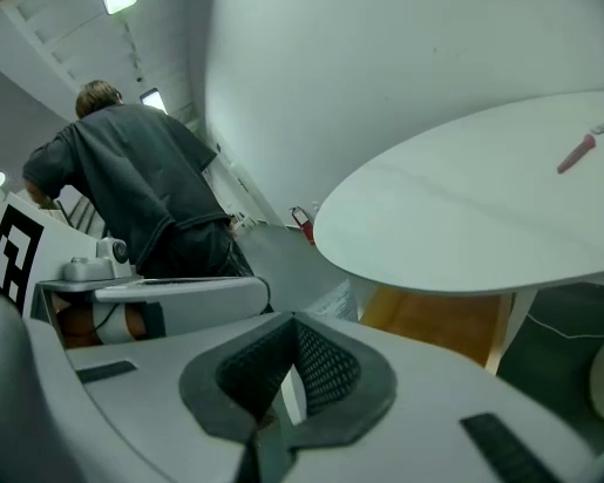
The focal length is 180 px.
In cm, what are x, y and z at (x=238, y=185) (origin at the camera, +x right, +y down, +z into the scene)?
(-132.7, -115.8, 346.9)

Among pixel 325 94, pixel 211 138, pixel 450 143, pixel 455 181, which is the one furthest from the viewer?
pixel 211 138

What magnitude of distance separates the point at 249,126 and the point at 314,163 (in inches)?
34.40

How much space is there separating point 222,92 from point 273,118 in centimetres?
85.5

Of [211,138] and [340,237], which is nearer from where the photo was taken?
[340,237]

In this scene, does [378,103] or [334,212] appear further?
[378,103]

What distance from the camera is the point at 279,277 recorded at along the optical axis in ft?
6.137

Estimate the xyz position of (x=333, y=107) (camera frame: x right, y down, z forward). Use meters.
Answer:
(0.160, -0.660, 0.732)

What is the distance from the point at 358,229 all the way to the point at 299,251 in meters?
1.780

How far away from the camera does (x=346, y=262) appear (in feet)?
0.724

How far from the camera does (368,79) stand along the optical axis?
20.06 inches

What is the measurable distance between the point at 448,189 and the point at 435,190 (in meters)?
0.019

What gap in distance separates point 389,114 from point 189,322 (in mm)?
842

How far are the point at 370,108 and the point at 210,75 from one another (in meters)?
1.774

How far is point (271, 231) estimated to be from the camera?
322.1 centimetres

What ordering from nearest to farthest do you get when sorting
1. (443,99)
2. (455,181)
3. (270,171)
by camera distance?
(455,181)
(443,99)
(270,171)

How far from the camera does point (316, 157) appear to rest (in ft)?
3.694

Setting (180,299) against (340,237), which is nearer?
(180,299)

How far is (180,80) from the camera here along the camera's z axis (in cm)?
147.7

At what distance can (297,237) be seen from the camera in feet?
7.799

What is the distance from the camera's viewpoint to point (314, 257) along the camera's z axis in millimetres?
1761

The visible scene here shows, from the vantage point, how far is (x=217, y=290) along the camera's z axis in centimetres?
9.8

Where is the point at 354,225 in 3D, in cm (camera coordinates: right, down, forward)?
(8.6, -2.5, 28.2)
